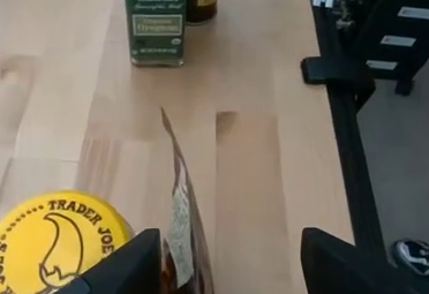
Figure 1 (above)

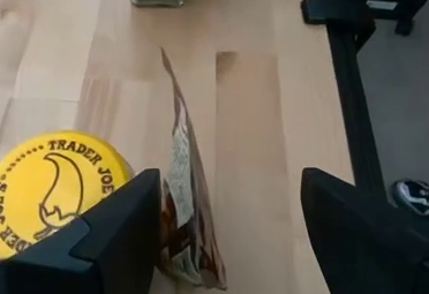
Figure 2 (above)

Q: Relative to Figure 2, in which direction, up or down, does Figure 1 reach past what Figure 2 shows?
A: up
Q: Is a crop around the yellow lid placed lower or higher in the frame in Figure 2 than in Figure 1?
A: higher
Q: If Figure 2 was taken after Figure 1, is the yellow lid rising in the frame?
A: yes
